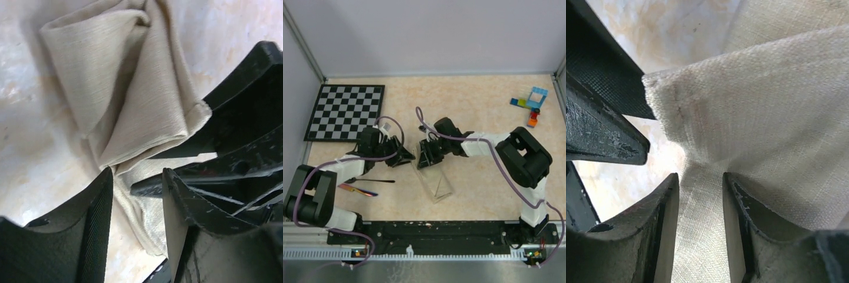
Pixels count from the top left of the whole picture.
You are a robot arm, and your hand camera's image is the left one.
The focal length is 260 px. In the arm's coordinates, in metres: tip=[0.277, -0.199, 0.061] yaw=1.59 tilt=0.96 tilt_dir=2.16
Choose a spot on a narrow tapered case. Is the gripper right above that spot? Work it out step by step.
Narrow tapered case: pixel (119, 71)
Going straight down, the gripper lands at: (106, 160)
Gap right in the image ≈ 0.017 m
Gap up in the image ≈ 0.055 m
Image right, in the arm's axes = (cos(yaw), sin(yaw)) = (cos(1.59), sin(1.59)) = (-0.019, 1.000)
Image up, in the arm's axes = (-sin(yaw), cos(yaw)) = (-1.000, -0.019)
Move = gap right × image right + gap up × image up = 0.017 × (-0.019, 1.000) + 0.055 × (-1.000, -0.019) = (-0.055, 0.016) m
Goal = tip + move = (0.277, -0.199) + (-0.055, 0.016) = (0.222, -0.183) m
Length of the move = √((-0.055)² + 0.016²) = 0.057 m
Lined up (within 0.02 m)? 0.057 ≥ 0.02, so no
